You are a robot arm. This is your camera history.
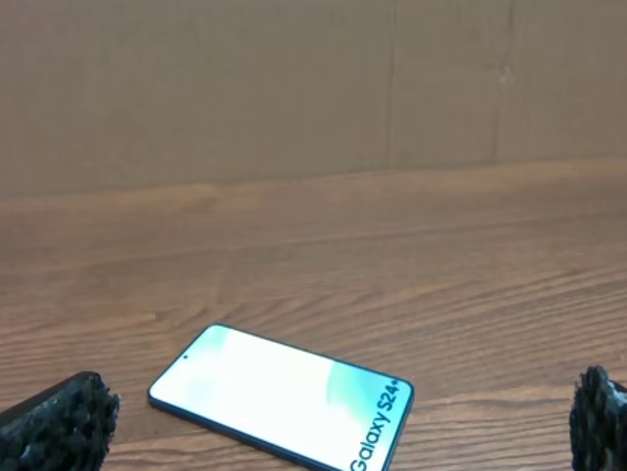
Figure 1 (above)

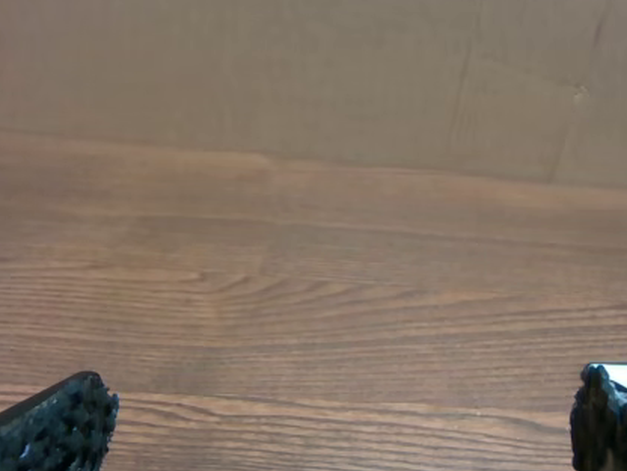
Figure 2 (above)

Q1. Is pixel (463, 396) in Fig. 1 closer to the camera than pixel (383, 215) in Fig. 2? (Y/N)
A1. Y.

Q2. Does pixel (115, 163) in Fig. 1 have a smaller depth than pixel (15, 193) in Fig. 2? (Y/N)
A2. N.

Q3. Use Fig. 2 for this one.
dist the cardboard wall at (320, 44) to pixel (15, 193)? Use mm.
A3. 348 mm.

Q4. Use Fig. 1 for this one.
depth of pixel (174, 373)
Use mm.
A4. 328 mm.

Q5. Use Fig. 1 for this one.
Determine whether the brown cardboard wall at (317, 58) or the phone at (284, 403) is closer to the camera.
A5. The phone.

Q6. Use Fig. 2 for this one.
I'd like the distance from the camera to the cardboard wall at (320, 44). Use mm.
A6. 553 mm.

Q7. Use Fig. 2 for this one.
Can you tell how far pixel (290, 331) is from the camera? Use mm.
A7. 351 mm.

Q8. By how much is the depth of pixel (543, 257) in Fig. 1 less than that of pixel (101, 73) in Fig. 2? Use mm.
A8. 137 mm.

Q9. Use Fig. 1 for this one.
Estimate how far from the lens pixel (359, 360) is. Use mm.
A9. 342 mm.

